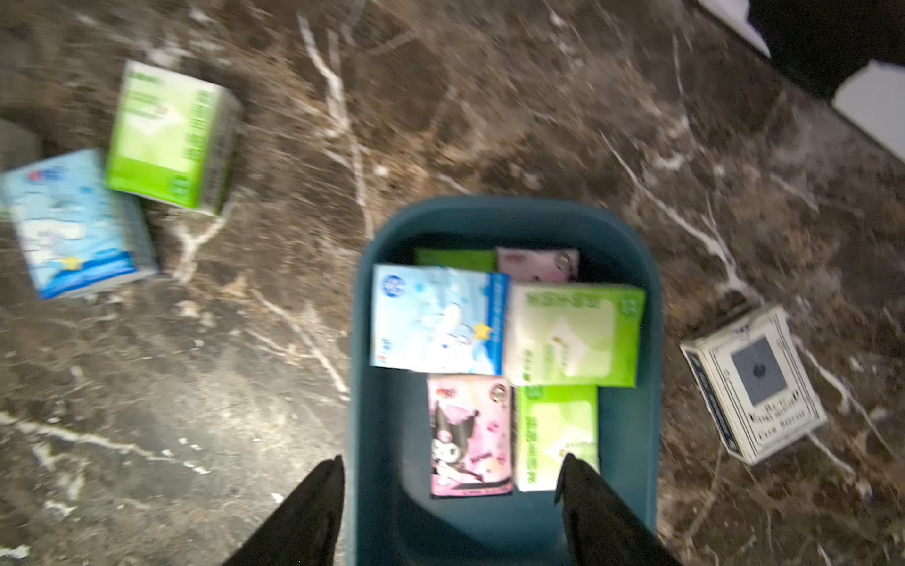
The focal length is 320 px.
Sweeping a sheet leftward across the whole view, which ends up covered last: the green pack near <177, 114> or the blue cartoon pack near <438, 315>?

The green pack

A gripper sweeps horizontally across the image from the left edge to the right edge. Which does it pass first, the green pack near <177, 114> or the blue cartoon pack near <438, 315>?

The green pack

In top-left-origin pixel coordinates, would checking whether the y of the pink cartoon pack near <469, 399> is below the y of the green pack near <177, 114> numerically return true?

No

